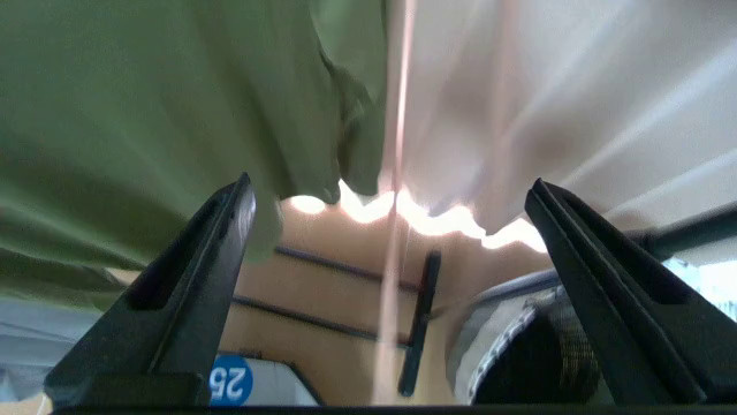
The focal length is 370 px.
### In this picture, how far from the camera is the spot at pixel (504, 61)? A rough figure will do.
~462 mm.

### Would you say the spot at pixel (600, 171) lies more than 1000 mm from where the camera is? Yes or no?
No.

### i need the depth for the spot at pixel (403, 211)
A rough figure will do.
~1053 mm.

